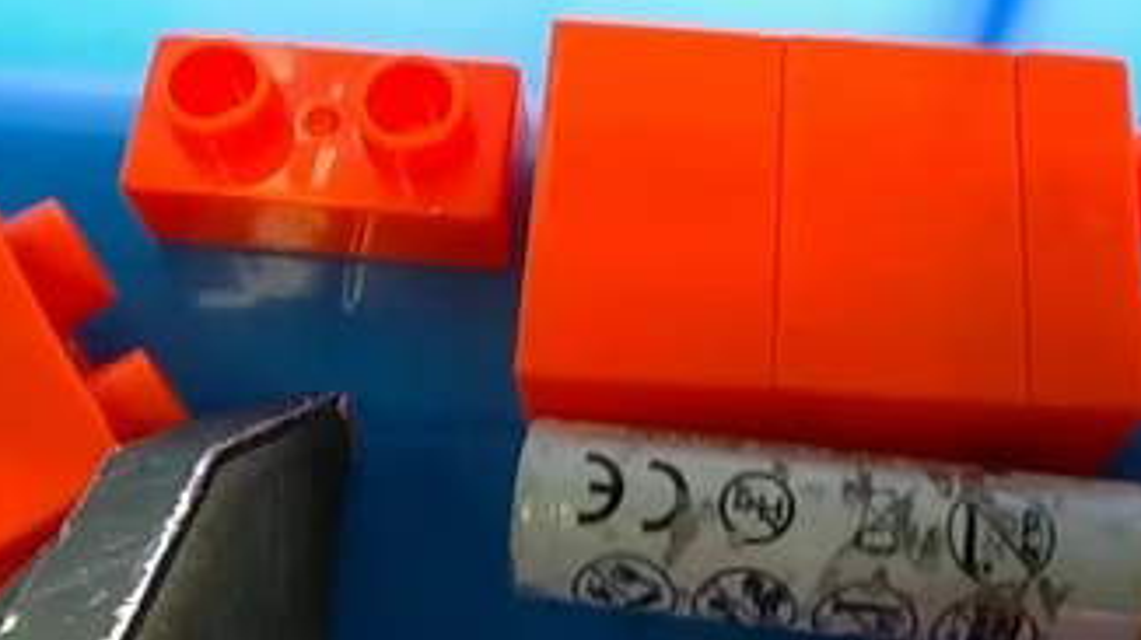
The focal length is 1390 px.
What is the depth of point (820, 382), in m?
0.10
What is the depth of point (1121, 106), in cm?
10.5
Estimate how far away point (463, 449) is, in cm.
10.9
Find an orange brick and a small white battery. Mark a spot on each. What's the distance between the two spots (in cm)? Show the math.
Orange brick: at (264, 148), depth: about 10.7 cm
Small white battery: at (691, 526), depth: about 9.5 cm
Difference across the image: about 4.4 cm
Depth difference = 10.7 - 9.5 = 1.2 cm
Distance = sqrt(difference across the image^2 + depth difference^2) = sqrt(4.4^2 + 1.2^2) = 4.6 cm
